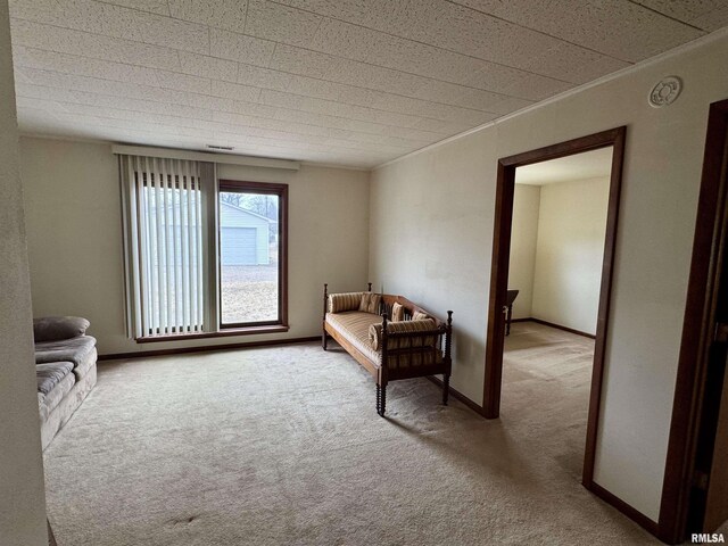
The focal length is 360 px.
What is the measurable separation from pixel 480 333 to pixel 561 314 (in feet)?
12.5

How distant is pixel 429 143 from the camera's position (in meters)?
3.62

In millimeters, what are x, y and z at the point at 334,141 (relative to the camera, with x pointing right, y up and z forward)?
(-295, 1335, 3609)

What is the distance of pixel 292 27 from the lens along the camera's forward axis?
164cm

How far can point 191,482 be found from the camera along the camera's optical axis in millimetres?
2150

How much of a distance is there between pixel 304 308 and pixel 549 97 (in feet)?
12.3

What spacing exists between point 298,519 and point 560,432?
211 cm

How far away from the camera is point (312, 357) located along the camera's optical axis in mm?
4375

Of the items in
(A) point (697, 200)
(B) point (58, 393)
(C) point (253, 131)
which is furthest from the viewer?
(C) point (253, 131)

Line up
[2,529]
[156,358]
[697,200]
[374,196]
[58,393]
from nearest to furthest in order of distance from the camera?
[2,529]
[697,200]
[58,393]
[156,358]
[374,196]

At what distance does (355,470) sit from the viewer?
229 cm

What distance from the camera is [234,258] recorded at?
187 inches

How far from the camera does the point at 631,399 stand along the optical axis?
6.41ft

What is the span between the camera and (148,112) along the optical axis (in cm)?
283

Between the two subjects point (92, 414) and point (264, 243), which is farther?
point (264, 243)

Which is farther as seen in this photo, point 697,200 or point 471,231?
point 471,231

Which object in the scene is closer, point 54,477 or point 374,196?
point 54,477

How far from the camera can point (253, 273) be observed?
489 centimetres

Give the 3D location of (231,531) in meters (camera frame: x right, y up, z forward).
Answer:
(-0.67, -1.31, 1.80)

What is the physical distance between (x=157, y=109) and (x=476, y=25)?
2.43 m

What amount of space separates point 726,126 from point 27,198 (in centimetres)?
553

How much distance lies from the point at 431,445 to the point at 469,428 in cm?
43

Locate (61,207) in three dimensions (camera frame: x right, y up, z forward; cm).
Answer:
(-326, 71, 384)
